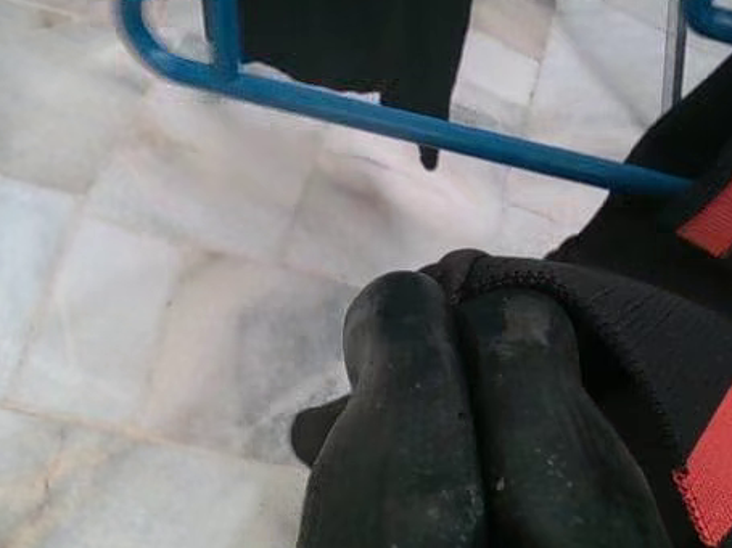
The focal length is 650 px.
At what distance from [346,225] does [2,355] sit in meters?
0.435

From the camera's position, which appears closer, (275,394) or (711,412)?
(711,412)

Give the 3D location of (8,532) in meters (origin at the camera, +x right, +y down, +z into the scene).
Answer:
(-0.365, 0.265, 0.670)

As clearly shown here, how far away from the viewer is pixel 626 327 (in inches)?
3.43

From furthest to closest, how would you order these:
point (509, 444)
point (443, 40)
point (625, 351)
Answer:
1. point (443, 40)
2. point (625, 351)
3. point (509, 444)

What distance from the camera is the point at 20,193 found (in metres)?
0.845

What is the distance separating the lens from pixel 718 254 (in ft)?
0.410

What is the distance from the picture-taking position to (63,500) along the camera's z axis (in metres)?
0.687

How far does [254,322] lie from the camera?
2.617 feet

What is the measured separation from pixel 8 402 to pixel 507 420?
790mm

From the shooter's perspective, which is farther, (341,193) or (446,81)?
(341,193)

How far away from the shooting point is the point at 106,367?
2.477 ft

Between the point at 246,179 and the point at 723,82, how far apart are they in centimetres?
78.6

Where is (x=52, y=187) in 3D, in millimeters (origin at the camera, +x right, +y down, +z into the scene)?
(-405, -112, 854)

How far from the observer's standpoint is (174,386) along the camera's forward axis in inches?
29.61

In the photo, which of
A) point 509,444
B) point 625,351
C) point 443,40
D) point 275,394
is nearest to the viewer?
point 509,444

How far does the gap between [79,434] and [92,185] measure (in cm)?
32.8

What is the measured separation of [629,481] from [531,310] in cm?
2.7

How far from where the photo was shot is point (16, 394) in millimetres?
731

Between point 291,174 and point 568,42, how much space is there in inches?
21.00

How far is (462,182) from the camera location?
919 mm

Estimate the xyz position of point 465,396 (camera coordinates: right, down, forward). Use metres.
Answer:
(0.011, 0.013, 0.068)

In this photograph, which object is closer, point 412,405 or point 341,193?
point 412,405
